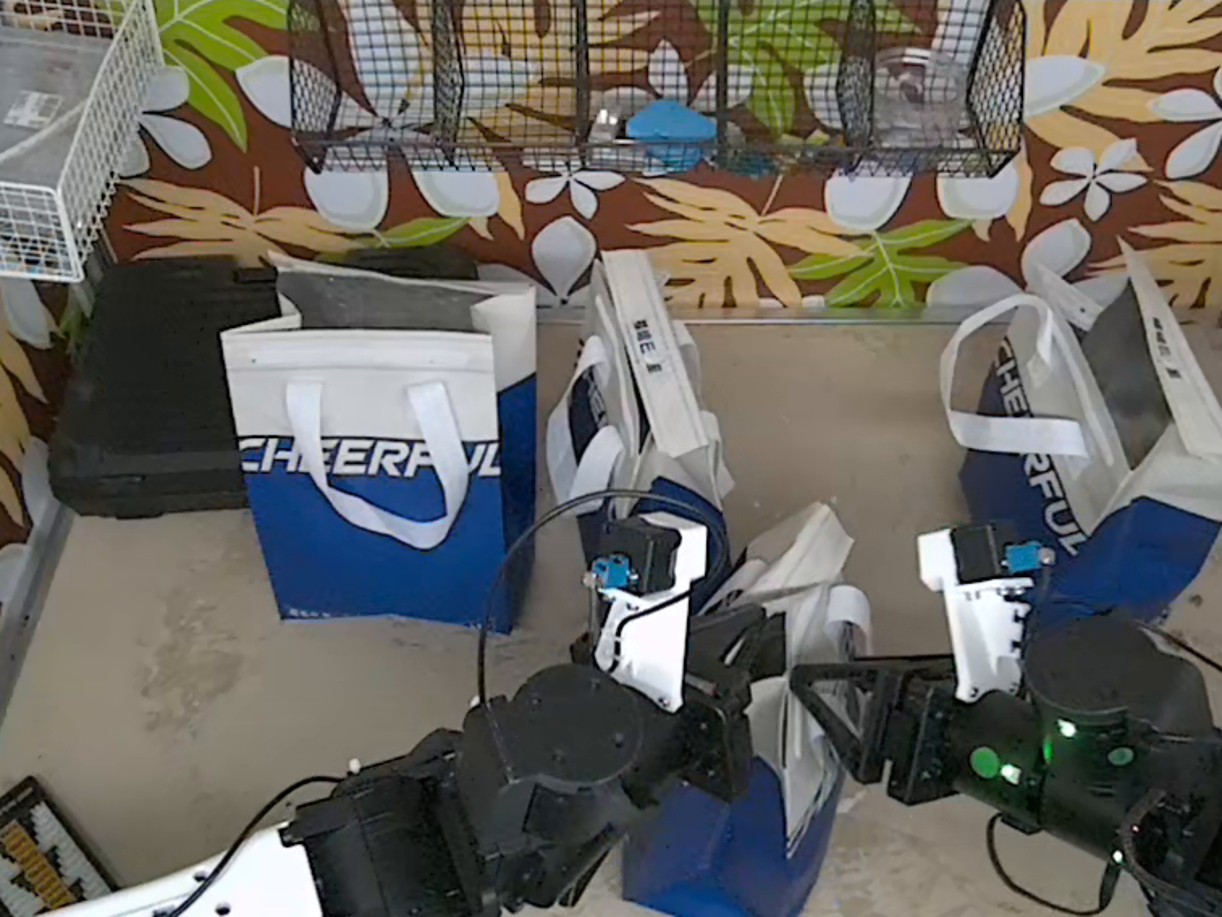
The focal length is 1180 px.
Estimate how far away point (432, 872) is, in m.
0.513
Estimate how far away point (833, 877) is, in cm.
87.1
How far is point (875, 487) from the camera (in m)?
1.097
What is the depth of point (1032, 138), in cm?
110.5
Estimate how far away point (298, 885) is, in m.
0.494
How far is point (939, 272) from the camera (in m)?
1.232
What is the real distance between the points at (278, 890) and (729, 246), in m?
0.847
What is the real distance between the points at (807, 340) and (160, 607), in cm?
67.2
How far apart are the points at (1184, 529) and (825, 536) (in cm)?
29.2
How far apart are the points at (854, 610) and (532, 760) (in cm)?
34.2
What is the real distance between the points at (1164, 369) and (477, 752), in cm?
58.1
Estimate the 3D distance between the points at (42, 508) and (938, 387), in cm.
83.4
